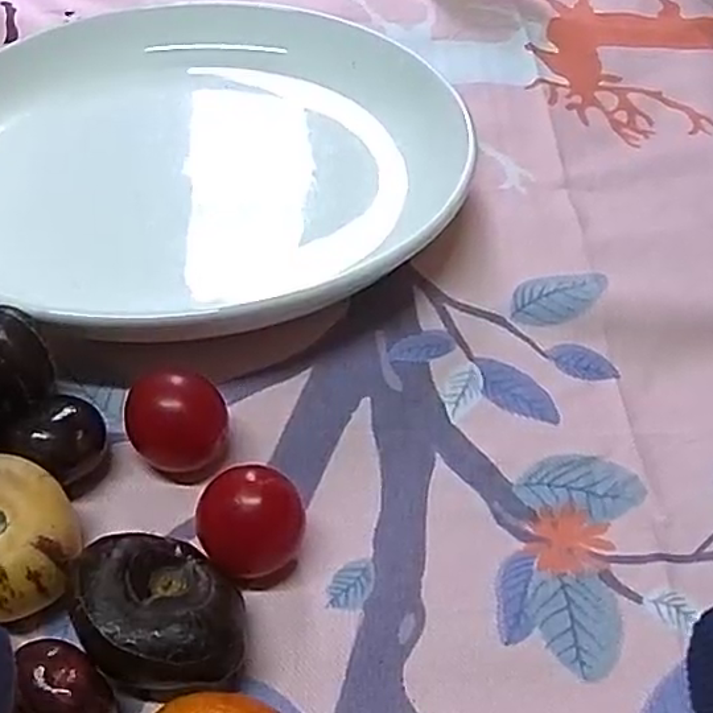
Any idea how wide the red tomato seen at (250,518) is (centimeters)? Roughly 2.9 cm
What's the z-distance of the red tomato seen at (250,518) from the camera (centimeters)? Roughly 21.4 cm
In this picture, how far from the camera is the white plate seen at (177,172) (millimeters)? Roughly 348 mm
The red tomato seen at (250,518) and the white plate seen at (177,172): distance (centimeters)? Roughly 19.4 cm
